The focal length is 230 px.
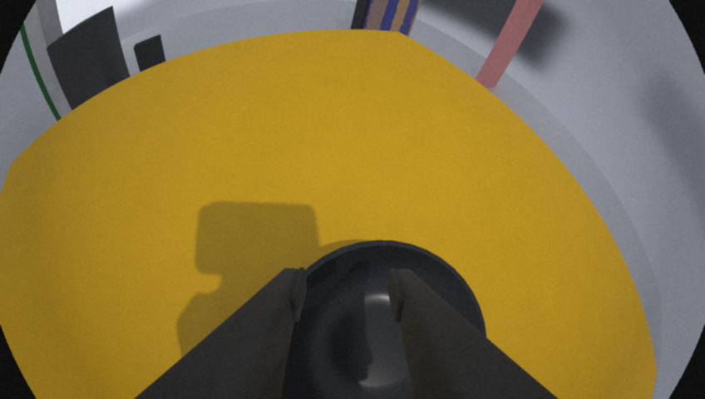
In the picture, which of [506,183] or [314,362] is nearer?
[314,362]

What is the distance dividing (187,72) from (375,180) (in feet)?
0.911

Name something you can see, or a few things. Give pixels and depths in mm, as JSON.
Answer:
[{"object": "bowl", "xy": [360, 322], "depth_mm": 112}]

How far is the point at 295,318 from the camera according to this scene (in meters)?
0.067

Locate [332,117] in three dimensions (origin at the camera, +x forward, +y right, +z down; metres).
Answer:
(0.205, -0.019, -0.076)

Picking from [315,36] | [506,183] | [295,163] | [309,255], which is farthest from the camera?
[315,36]

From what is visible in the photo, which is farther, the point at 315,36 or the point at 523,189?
the point at 315,36

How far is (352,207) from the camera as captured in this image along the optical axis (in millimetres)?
156

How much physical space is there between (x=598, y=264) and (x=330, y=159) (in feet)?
1.252

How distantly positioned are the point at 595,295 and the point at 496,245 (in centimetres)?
20.1

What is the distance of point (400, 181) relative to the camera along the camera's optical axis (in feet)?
0.584

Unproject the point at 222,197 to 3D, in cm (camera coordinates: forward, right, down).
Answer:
(13.9, -8.7, -0.1)

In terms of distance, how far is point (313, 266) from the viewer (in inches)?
3.95

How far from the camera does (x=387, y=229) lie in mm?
152

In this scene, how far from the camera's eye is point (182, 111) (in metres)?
0.175

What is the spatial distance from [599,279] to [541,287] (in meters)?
0.168

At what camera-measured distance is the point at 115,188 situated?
4.65 inches

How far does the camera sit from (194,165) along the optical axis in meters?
0.147
